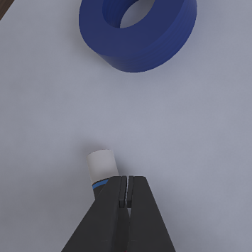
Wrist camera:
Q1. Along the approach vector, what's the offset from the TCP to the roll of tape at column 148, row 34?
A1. ~3.8 cm

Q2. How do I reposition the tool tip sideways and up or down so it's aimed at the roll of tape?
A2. Right by 1.0 cm and up by 5.8 cm

